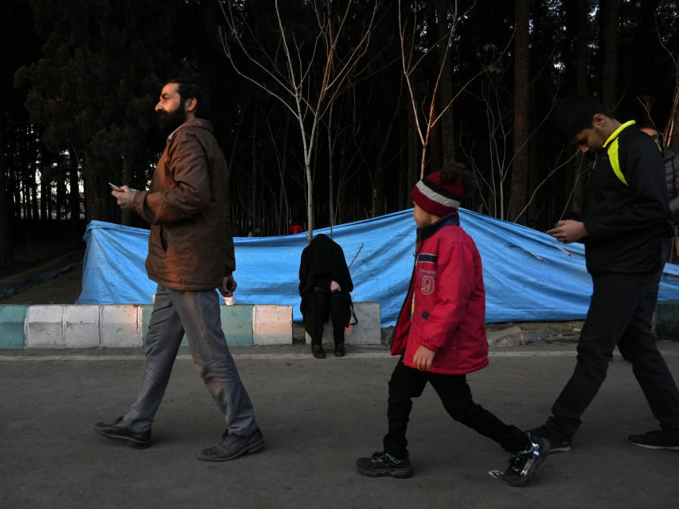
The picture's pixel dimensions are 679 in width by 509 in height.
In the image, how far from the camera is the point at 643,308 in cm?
356

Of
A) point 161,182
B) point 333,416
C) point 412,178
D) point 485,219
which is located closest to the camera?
point 161,182

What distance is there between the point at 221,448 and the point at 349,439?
775 mm

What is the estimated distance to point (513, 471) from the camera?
3.15 m

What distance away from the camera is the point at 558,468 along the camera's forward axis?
340 centimetres

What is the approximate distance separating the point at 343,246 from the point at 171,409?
12.6ft

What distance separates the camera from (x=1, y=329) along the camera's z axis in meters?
6.53

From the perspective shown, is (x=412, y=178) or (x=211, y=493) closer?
(x=211, y=493)

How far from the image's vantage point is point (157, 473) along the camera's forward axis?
329 cm

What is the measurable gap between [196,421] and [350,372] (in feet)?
5.67

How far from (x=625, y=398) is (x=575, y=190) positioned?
35.4 feet

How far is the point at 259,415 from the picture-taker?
434cm

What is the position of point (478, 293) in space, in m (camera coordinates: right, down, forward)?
(0.65, 0.18, 3.08)

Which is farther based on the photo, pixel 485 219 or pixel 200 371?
pixel 485 219

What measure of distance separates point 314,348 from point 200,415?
2.08m

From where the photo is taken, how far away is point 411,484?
317 cm

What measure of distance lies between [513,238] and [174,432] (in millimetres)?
5047

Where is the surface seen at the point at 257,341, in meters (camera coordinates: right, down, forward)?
(-0.84, 0.90, 6.66)

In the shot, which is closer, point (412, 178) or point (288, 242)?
point (288, 242)

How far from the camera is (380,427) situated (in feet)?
13.3

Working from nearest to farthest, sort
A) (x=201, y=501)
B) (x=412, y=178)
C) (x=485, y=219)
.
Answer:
(x=201, y=501), (x=485, y=219), (x=412, y=178)

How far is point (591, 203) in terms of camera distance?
12.0 ft

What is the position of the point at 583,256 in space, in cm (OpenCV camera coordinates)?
(285, 2, 765)
